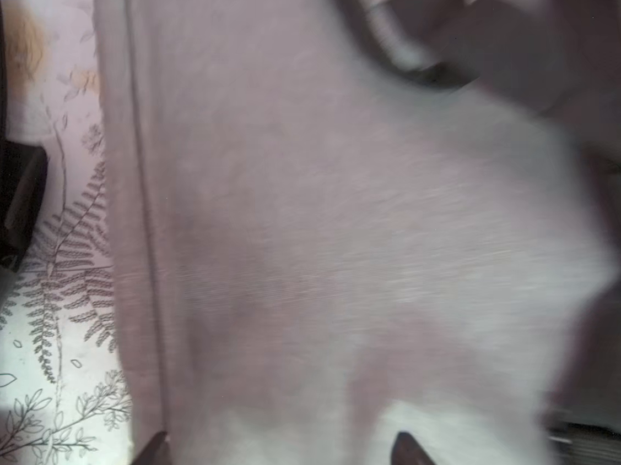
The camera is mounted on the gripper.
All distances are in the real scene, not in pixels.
### Kindly provide the distance between the spot at (297, 60) and the spot at (50, 450). Roughly is fine.
8 in

### How far from the spot at (122, 414) is the spot at (258, 63)? Roughly is fine.
6 in

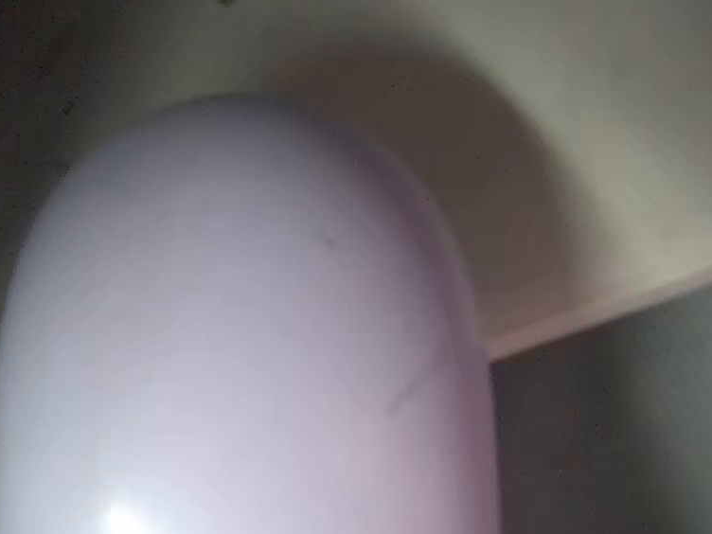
### Kindly provide the distance between the spot at (529, 14) and the spot at (222, 404). Roughly is fine.
3 in

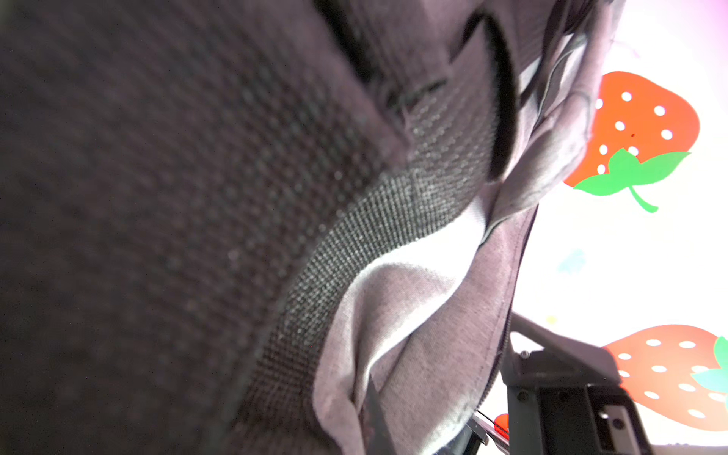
### Kindly provide the distance between the pink strawberry-printed wall at (630, 256) and the spot at (589, 163). Roughly is fine.
7 in

